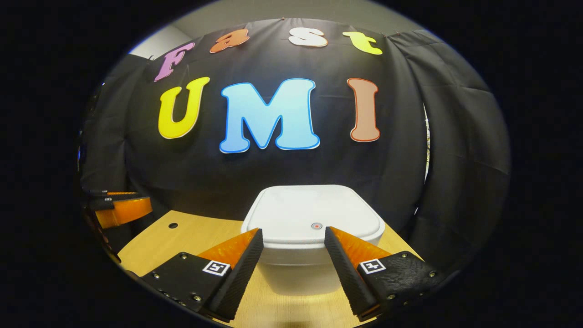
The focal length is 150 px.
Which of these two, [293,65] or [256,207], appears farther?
[293,65]

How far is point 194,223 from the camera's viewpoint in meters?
0.510

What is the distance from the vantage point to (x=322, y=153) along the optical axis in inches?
19.07

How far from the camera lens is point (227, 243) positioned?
0.333ft

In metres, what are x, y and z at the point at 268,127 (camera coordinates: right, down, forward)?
(-0.077, -0.149, 0.445)

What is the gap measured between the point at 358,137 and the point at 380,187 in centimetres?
27.1

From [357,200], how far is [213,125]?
51.4 cm

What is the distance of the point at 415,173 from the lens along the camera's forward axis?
489mm

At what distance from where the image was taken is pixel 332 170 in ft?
1.669

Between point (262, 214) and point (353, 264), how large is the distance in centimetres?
14.8

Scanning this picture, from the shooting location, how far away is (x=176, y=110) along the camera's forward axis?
423mm

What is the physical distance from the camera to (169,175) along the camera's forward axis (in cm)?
48.9

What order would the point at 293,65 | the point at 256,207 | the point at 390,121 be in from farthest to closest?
1. the point at 390,121
2. the point at 293,65
3. the point at 256,207

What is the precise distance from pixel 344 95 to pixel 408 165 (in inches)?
17.41

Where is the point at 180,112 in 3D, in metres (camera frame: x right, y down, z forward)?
(-0.465, -0.264, 0.425)

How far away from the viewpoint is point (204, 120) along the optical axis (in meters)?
0.445

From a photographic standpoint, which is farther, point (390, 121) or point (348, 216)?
point (390, 121)

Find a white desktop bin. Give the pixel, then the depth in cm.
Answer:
[314, 237], 14.7 cm
